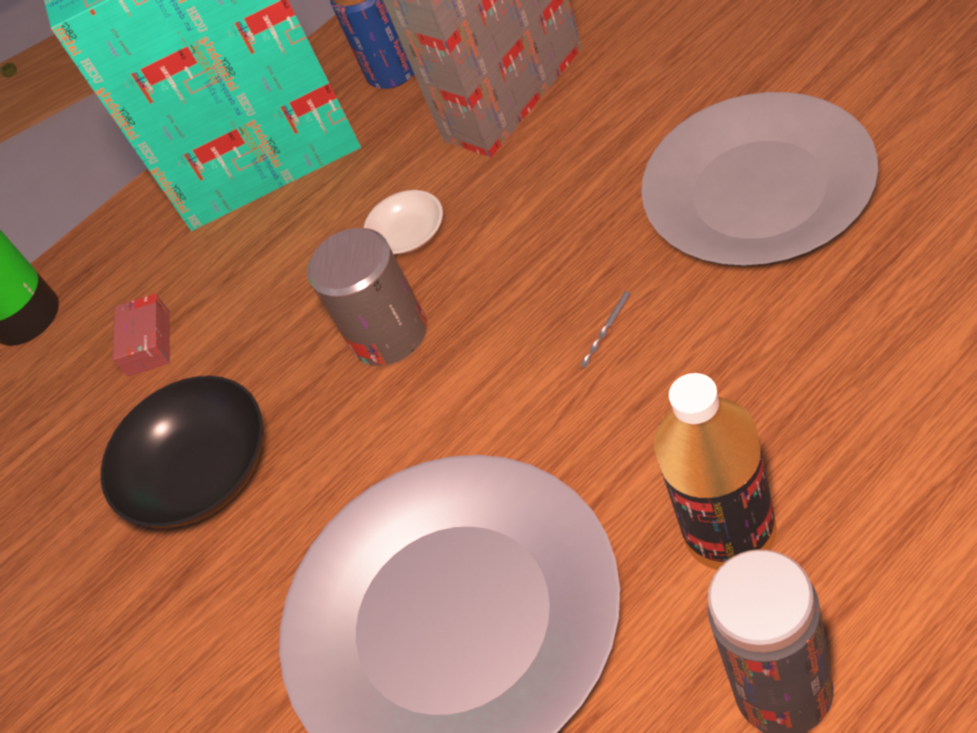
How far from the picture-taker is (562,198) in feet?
3.942

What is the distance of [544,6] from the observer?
4.066 feet

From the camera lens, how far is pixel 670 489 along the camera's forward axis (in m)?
0.874

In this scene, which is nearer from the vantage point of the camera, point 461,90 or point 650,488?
point 650,488

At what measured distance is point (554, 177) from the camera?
48.03 inches

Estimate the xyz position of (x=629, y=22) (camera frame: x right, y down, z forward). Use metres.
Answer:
(0.146, -0.354, 1.320)

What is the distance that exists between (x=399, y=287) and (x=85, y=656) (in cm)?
40.0

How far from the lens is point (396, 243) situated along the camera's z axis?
1222 mm

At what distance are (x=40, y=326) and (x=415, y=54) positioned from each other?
0.467 metres

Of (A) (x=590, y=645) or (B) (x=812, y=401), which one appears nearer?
(A) (x=590, y=645)

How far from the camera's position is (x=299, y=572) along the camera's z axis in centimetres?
101.6

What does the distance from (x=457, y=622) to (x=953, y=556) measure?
362 mm

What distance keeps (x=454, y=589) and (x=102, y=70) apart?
570mm

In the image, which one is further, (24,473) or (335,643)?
(24,473)

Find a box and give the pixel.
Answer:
[141, 335]

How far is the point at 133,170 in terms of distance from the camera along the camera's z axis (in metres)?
2.702

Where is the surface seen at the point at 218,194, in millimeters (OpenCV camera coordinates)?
(-274, -175, 1299)

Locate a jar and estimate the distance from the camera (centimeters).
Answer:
(771,641), 73.8 centimeters

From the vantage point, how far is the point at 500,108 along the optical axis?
124.2 cm
